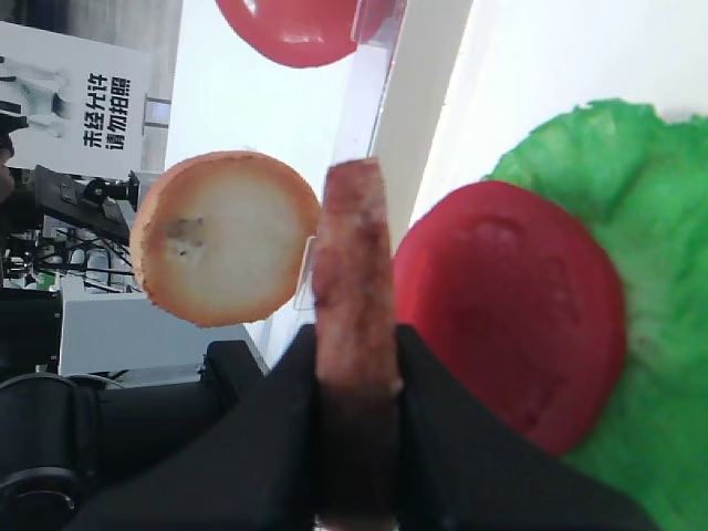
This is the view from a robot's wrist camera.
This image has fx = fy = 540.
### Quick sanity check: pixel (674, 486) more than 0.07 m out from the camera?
Yes.

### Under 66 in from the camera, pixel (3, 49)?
No.

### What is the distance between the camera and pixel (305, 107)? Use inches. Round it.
~13 in.

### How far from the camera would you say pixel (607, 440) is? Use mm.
~132 mm.

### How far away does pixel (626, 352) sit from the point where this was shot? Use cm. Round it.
~13 cm.

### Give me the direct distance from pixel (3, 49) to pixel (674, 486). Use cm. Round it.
~309 cm.

